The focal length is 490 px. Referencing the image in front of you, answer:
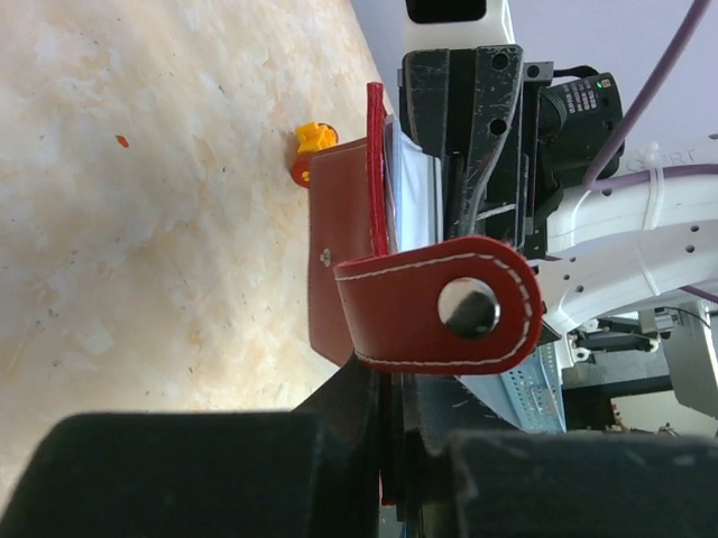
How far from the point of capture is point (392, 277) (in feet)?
0.270

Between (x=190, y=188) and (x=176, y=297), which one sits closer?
(x=176, y=297)

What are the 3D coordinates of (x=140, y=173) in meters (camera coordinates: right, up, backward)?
(-0.110, 0.049, -0.253)

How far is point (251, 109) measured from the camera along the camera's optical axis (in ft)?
1.176

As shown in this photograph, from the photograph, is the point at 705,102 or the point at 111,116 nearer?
the point at 111,116

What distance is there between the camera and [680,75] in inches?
23.95

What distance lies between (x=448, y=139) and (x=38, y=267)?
0.601 feet

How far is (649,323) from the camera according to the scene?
1.042 meters

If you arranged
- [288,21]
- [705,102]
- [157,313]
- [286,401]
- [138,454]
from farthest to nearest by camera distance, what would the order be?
[705,102]
[288,21]
[286,401]
[157,313]
[138,454]

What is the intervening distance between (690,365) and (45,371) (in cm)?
123.1

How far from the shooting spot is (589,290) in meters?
0.458

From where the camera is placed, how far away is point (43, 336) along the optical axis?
193 millimetres

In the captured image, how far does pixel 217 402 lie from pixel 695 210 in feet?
1.177

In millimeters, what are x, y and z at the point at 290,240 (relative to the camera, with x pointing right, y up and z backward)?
(-51, 21, -367)

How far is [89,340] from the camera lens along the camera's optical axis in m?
0.209

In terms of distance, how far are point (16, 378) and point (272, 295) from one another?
0.537 ft

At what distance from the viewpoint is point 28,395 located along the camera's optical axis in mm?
183

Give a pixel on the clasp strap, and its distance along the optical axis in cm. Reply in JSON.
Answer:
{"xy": [434, 304], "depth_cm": 7.9}
